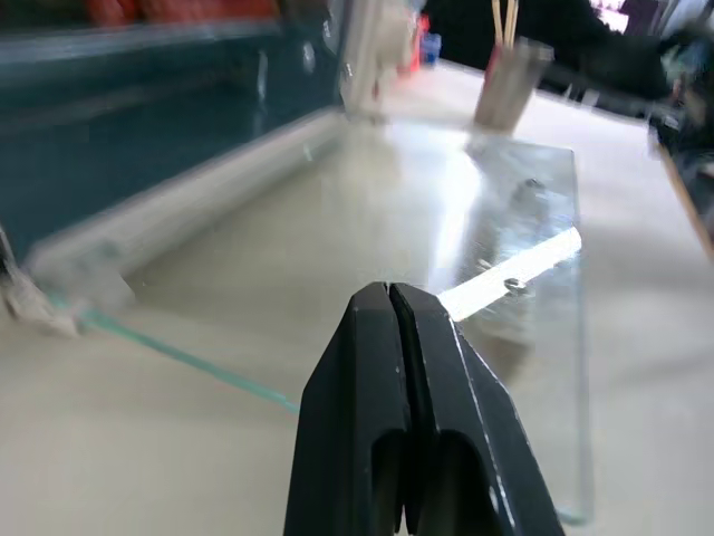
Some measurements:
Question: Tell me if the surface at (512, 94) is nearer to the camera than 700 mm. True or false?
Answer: True

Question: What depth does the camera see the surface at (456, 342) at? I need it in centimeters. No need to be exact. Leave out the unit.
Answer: 7

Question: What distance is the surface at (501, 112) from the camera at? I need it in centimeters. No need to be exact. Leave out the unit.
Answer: 45

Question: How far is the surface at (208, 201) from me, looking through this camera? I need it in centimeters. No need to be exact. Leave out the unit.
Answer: 22

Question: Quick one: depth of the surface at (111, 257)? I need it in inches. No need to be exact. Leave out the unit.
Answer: 7

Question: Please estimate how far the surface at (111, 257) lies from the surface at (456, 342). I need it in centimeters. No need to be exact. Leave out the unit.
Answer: 15

